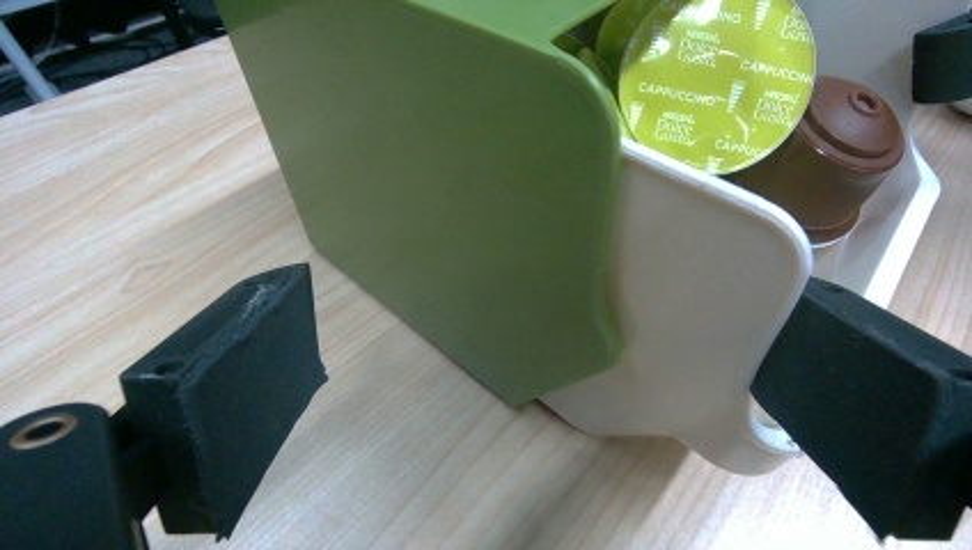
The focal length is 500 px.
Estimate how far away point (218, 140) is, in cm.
28.1
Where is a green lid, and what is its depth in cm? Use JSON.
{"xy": [720, 56], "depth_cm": 13.0}
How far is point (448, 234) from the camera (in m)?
0.13
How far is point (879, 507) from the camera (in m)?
0.06
